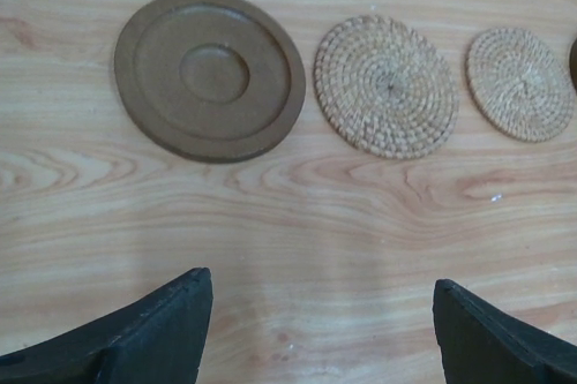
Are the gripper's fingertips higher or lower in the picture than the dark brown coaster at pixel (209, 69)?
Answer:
In the picture, the gripper's fingertips appear lower than the dark brown coaster at pixel (209, 69).
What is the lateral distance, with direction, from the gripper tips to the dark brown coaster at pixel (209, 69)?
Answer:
About 7.1 cm to the left.
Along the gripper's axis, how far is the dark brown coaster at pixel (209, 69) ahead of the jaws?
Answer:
16.1 cm along the approach axis.
